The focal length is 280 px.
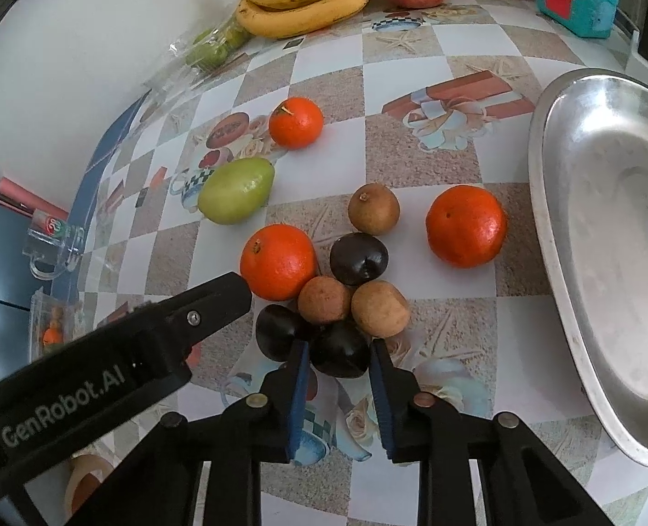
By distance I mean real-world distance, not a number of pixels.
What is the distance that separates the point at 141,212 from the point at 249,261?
0.219 metres

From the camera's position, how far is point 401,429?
6.8 cm

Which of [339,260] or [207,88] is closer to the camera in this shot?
[339,260]

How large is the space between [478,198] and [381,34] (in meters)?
0.209

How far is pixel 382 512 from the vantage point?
10.1 cm

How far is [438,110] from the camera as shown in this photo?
15.2 centimetres

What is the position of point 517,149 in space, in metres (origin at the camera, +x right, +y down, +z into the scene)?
(0.110, -0.068, 0.126)

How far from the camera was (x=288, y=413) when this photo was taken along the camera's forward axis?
7.4cm

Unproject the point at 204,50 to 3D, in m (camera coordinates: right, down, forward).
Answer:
(-0.162, -0.285, 0.272)

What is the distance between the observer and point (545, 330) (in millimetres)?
99

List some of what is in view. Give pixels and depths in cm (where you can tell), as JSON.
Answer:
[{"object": "steel tray", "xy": [622, 258]}, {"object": "dark plum", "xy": [340, 348], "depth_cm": 11.6}, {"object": "glass mug", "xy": [54, 245]}, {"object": "orange", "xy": [278, 262], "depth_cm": 13.0}]

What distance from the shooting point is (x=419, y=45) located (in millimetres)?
174

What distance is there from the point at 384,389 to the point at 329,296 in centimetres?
5.2

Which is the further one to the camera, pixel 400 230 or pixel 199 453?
pixel 400 230

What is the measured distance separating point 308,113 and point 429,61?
0.109m

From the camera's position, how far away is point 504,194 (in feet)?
0.407

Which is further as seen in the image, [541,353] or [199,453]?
[541,353]

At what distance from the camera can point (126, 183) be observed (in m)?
0.307
